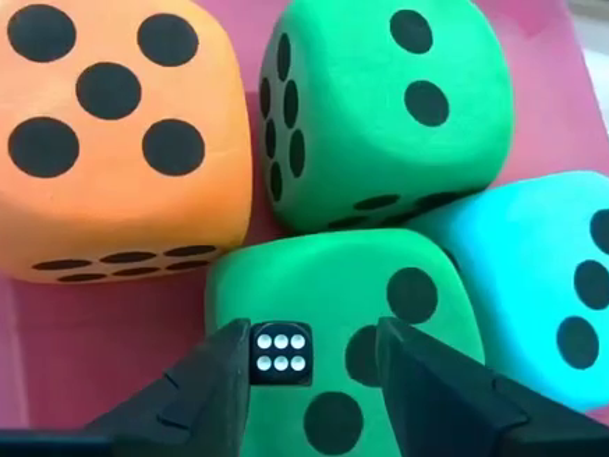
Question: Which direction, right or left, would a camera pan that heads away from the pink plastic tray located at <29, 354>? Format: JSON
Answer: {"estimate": "right"}

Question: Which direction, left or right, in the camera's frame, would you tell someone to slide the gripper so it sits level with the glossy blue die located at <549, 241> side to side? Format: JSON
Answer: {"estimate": "right"}

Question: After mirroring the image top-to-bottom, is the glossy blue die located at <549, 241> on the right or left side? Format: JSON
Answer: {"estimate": "right"}

